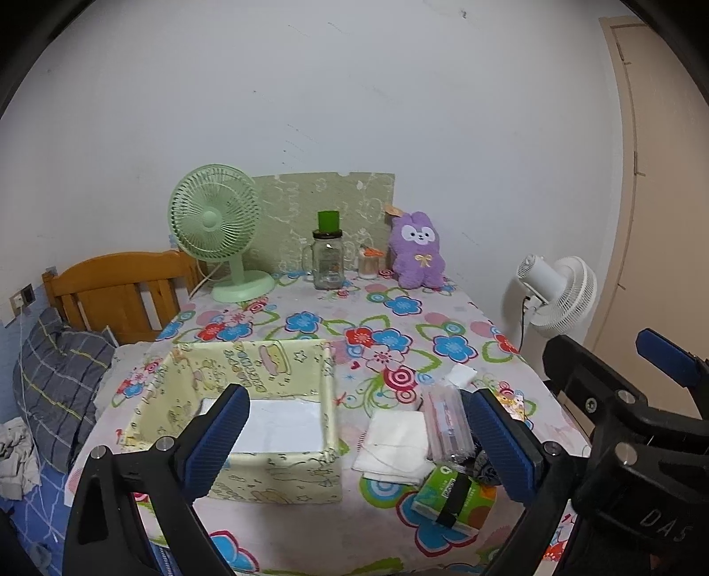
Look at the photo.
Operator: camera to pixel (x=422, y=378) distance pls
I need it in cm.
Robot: I'd estimate 39.0 cm.
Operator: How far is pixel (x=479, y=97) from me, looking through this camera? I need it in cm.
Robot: Somewhere near 57.2 cm.
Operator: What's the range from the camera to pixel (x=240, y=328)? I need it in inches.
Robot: It's 20.2 in away.
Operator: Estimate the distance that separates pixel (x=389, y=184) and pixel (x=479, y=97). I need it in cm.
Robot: Approximately 42.3 cm.
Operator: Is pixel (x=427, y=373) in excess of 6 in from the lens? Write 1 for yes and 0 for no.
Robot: 1
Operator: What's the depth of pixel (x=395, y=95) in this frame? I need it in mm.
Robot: Roughly 574 mm from the viewpoint.
